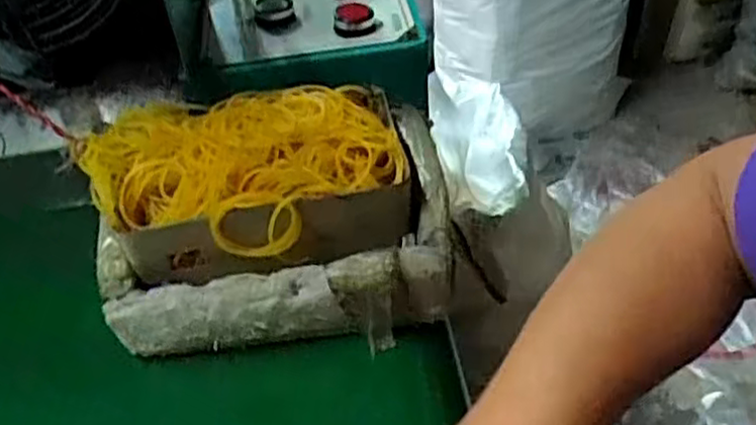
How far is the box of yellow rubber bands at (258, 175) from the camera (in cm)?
44.5
